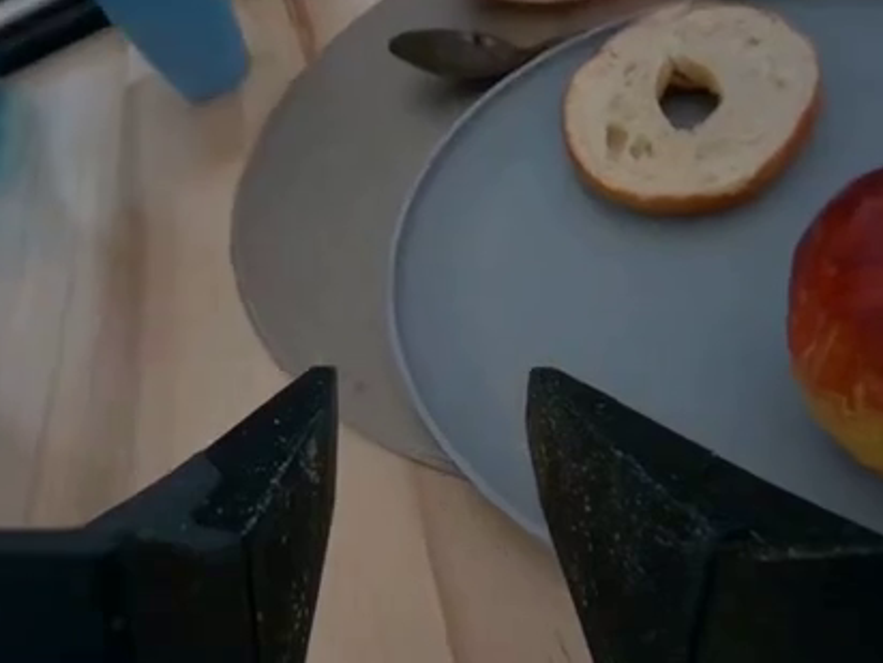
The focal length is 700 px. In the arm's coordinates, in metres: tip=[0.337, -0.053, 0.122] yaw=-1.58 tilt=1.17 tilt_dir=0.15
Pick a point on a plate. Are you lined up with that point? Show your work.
Plate: at (635, 342)
Going straight down, the gripper lands at: (575, 648)
Offset right in the image ≈ 0.040 m
Offset up in the image ≈ 0.090 m
Image right, in the arm's axes = (cos(yaw), sin(yaw)) = (cos(-1.58), sin(-1.58)) = (-0.009, -1.000)
Image up, in the arm's axes = (-sin(yaw), cos(yaw)) = (1.000, -0.009)
Move = offset right * image right + offset up * image up = 0.040 * (-0.009, -1.000) + 0.090 * (1.000, -0.009) = (0.090, -0.041) m
Target = tip + move = (0.337, -0.053) + (0.090, -0.041) = (0.427, -0.094) m
Distance to move = sqrt(0.090^2 + (-0.041)^2) = 0.099 m
Lined up (within 0.02 m)? 0.099 >= 0.02, so no
